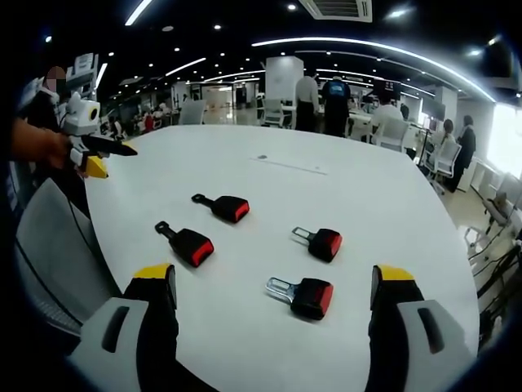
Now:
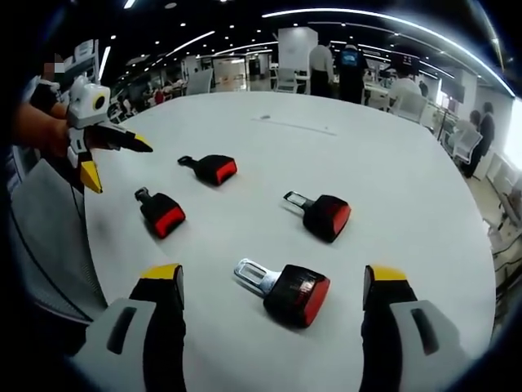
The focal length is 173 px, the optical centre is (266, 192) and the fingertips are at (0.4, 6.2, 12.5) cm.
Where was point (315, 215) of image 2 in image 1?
[317, 243]
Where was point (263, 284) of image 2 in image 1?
[288, 293]
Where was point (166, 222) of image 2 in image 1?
[200, 254]
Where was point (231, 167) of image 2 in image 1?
[245, 208]
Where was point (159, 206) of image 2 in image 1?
[191, 241]
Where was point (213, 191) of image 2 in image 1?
[231, 227]
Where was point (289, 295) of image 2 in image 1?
[308, 296]
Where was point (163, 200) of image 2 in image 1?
[193, 235]
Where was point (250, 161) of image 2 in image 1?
[257, 200]
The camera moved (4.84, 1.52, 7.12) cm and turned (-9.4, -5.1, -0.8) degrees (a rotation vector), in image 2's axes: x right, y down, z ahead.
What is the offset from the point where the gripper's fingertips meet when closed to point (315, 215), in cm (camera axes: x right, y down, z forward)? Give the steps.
Match in image 1: (317, 243)
Lens distortion: too large to triangulate
Depth by eye ≈ 19.1 cm
Right of the camera ≈ 5.6 cm
Down from the camera ≈ 2.6 cm
From the fingertips = (right, down, depth) - fingertips = (5.6, 2.6, 19.1) - (0.4, 6.2, 12.5) = (5.2, -3.6, 6.6) cm
If I closed now, would that point be between the fingertips? no
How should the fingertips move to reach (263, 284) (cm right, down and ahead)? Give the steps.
Match in image 1: (288, 293)
Lens distortion: too large to triangulate
Depth by eye ≈ 14.5 cm
Right of the camera ≈ -0.3 cm
Down from the camera ≈ 8.7 cm
From the fingertips = (right, down, depth) - fingertips = (-0.3, 8.7, 14.5) - (0.4, 6.2, 12.5) = (-0.7, 2.5, 2.0) cm
If I closed now, would that point be between the fingertips? no
